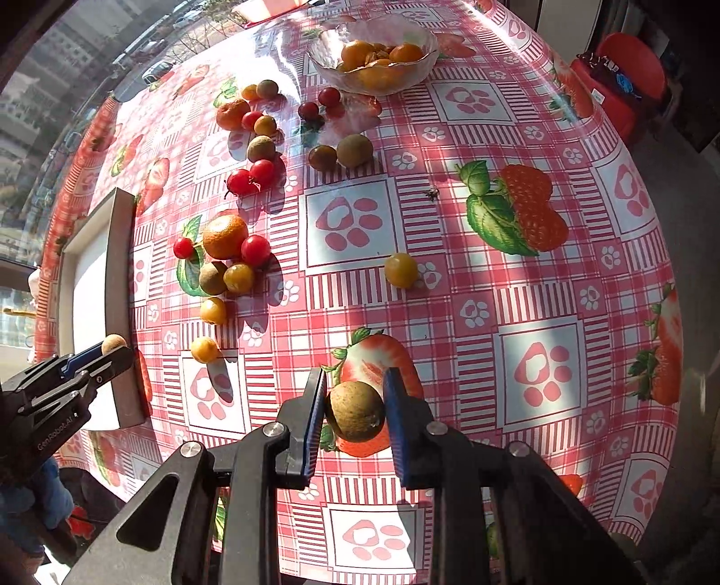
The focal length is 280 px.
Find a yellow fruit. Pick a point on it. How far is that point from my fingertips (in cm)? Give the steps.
Where the fingertips would meet: pixel (355, 383), depth ~ 12.9 cm
Yellow fruit: pixel (401, 267), depth ~ 16.5 cm
Forward = object depth - fingertip depth = 16.5 - 12.9 = 3.6 cm
Right of the fingertips ~ 2.8 cm
Down from the fingertips ~ -6.1 cm
Distance = sqrt(forward**2 + right**2 + down**2) = sqrt(3.6**2 + 2.8**2 + (-6.1)**2) = 7.6 cm
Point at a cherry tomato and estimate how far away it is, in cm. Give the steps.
Position in the image: (256, 248)
Edge pixels: (247, 264), (263, 237)
Apparent size = sqrt((263 - 247)**2 + (264 - 237)**2) = 31 px
True size ~ 2.2 cm
Distance from the camera = focal length * true size / apparent size = 280 * 2.2 / 31 = 19.9 cm
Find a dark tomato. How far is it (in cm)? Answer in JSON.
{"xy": [183, 248], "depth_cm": 20.9}
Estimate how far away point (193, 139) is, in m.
0.254
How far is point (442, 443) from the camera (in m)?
0.069
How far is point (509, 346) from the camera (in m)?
0.160
